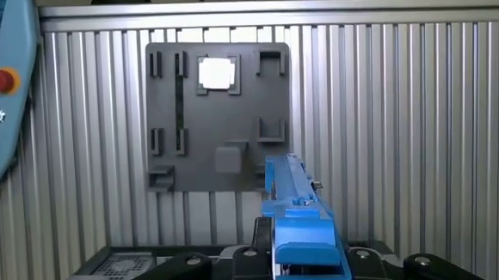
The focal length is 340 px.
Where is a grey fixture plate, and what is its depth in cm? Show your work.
Pixel: (218, 116)
Endpoints: (217, 43), (217, 191)
Span in pixels = 191 - 43 = 148 px
Actual span ~ 21.3 cm
Distance from the camera = focal length * actual span / span in pixels = 340 * 21.3 / 148 = 48.9 cm
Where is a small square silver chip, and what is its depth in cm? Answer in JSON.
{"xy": [216, 73], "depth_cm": 48.1}
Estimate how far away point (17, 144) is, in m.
0.49
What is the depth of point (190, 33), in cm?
50.0
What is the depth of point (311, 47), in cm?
50.7
